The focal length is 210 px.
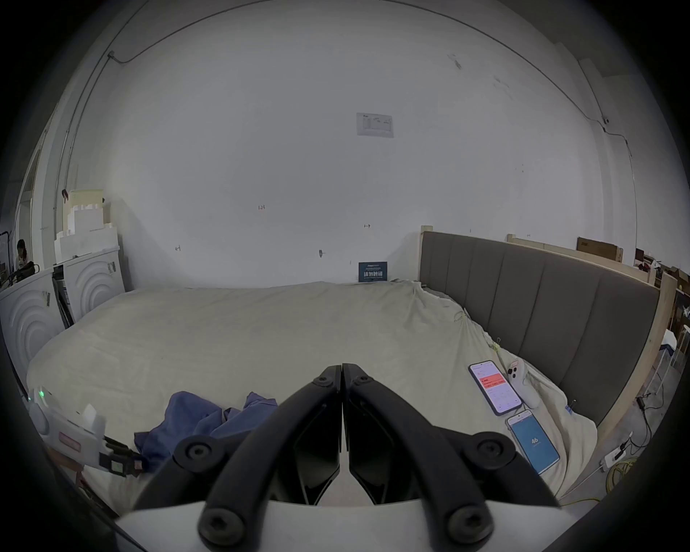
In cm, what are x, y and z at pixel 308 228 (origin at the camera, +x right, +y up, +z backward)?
(-20.9, 27.5, -114.6)

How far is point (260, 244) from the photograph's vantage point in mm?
1140

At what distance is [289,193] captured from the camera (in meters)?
1.086

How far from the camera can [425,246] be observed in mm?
1080

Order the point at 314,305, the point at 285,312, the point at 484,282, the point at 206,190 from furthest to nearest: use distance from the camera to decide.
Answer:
the point at 206,190
the point at 314,305
the point at 285,312
the point at 484,282

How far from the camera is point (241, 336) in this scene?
600mm

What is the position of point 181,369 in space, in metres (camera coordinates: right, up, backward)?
(-0.446, -0.253, -0.406)

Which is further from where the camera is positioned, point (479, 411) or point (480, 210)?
point (480, 210)

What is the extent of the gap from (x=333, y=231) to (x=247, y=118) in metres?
0.923

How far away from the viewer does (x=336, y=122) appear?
0.998 m

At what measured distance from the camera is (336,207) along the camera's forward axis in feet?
3.714

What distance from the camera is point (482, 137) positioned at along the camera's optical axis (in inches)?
41.73

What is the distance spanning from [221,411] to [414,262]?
1222mm

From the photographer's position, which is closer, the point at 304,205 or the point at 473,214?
the point at 304,205

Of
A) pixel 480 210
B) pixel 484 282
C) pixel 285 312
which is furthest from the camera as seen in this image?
pixel 480 210

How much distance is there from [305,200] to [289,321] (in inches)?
28.04

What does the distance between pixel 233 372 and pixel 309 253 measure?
2.745ft

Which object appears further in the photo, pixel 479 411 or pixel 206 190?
pixel 206 190

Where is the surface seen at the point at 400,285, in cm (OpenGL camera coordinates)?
(29.8, -5.0, -108.7)

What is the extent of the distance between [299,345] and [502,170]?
69.61 inches

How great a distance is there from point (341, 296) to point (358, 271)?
30.6 centimetres

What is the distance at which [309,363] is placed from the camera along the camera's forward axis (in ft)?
1.624

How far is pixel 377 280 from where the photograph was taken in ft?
4.127
